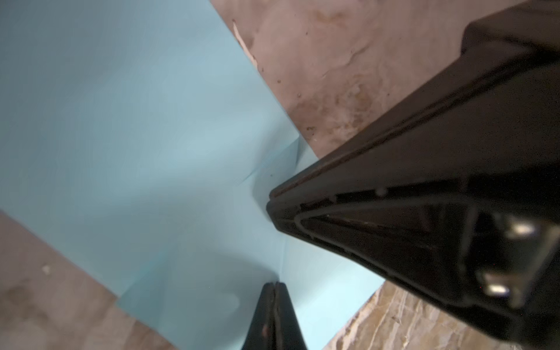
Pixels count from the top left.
Prompt: Please report the distance between the lens and the surface at 101,156. I need it in centimeters.
Response: 7.3 cm

Prompt: the depth at the surface at 217,100, in centimeters?
Response: 8.1 cm

Prompt: What depth would a depth sensor at the camera report for the surface at 96,62, in centimeters?
Response: 6.9 cm

